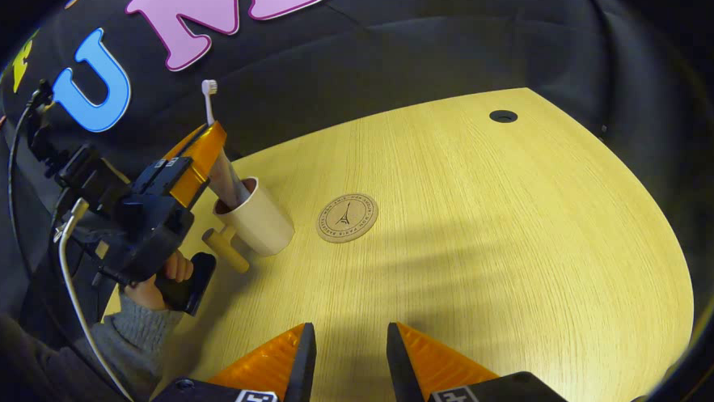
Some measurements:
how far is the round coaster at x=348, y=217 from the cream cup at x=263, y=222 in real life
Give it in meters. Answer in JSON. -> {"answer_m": 0.119}
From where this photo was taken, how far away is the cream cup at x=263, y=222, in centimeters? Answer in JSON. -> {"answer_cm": 34.0}
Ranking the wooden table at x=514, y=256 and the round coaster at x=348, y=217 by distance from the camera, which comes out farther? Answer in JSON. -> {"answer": "round coaster"}
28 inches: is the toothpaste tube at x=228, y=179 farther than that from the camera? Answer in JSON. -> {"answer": false}
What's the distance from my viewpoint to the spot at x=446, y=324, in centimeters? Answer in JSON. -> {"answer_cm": 20.8}
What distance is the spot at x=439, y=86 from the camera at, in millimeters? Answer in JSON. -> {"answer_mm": 507}
